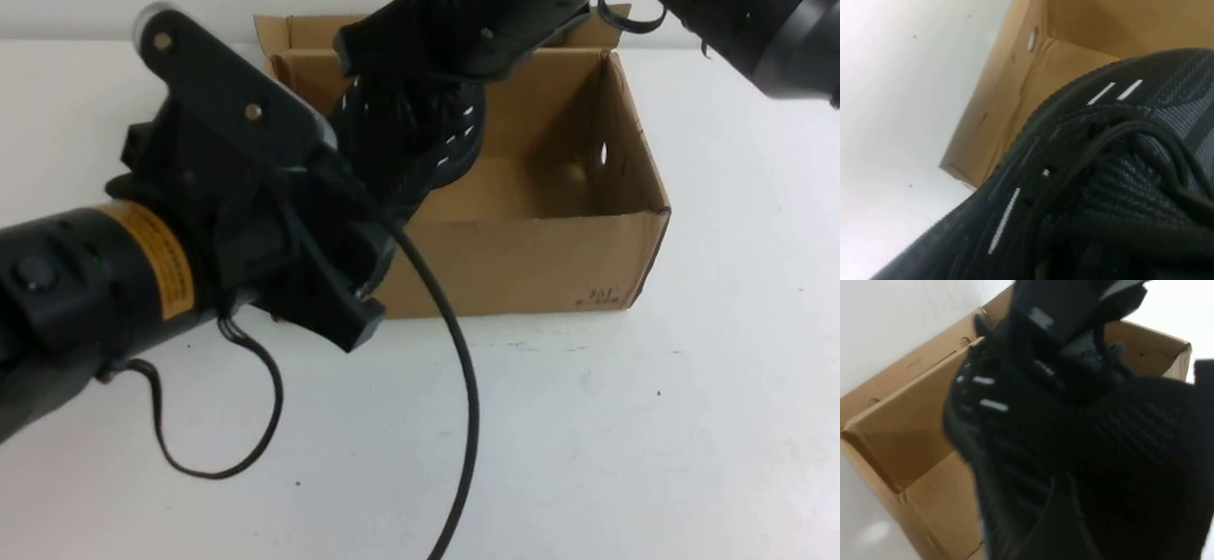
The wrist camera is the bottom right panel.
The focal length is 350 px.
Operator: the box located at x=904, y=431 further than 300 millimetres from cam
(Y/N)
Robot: Y.
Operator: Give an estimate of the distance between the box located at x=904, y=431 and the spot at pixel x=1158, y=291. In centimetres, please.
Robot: Approximately 51.8 centimetres.
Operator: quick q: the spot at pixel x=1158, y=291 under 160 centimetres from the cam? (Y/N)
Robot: Y.
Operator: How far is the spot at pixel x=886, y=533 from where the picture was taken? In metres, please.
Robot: About 0.435 metres from the camera.
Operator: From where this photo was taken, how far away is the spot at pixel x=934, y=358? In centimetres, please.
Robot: Depth: 62.6 centimetres.
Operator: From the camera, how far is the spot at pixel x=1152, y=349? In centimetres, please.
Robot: Roughly 40.0 centimetres from the viewpoint.
